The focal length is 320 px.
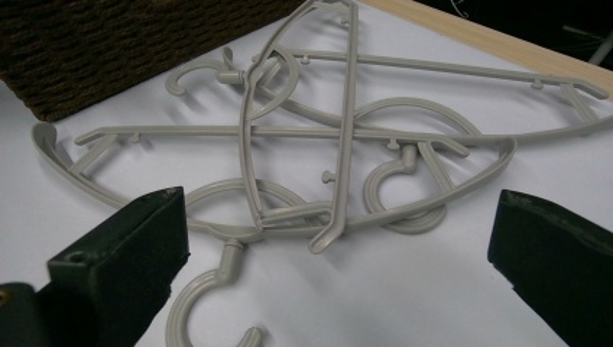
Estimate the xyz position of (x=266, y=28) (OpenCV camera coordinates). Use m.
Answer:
(-0.053, -0.196, 0.422)

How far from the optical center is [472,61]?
1.177 ft

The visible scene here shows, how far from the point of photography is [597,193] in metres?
0.245

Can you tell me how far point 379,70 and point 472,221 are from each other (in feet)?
0.654

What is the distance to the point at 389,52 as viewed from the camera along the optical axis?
37.6 centimetres

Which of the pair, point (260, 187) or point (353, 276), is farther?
point (260, 187)

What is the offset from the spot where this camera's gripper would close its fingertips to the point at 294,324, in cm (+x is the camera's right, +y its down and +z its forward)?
(-1.6, 8.8, 8.4)

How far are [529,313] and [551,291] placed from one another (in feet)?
0.534

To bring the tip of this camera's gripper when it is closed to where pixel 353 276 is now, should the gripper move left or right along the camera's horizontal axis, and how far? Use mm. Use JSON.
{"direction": "right", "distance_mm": 23}

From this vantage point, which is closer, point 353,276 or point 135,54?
point 353,276

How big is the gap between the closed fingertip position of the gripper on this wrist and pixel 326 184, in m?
0.150

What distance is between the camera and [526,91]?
0.323 metres

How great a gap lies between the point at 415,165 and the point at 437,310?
11.4 centimetres

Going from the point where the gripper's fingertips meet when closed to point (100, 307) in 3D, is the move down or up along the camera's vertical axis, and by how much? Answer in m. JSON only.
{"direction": "down", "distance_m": 0.018}

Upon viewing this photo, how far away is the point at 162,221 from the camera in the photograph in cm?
7.3

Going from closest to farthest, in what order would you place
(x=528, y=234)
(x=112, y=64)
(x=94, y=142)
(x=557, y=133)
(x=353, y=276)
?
(x=528, y=234)
(x=353, y=276)
(x=557, y=133)
(x=94, y=142)
(x=112, y=64)

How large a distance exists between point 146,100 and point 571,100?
16.87 inches

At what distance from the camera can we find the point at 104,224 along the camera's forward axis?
0.216 ft

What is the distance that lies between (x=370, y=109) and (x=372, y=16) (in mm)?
205

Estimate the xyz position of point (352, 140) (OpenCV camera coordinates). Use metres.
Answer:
(0.042, -0.029, 0.285)

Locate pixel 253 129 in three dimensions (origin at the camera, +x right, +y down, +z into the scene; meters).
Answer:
(-0.049, -0.041, 0.294)

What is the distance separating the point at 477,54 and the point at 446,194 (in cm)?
22.3

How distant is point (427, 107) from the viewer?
0.974ft

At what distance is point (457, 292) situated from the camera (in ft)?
0.670

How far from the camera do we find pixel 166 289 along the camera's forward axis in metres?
0.077

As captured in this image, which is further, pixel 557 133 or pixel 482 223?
pixel 557 133

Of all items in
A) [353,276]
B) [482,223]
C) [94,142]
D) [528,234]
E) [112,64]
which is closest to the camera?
[528,234]
